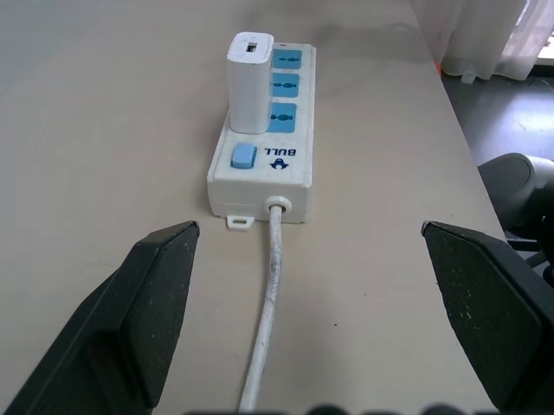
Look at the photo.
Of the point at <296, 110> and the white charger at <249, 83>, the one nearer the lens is the white charger at <249, 83>.
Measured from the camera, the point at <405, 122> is 26.4 cm away.
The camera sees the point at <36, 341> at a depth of 15.8 cm.
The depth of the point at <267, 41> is 18.5 cm.
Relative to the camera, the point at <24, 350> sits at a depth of 15.6 cm.
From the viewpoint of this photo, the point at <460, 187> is 22.1 cm away.
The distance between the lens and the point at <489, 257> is 7.2 cm.
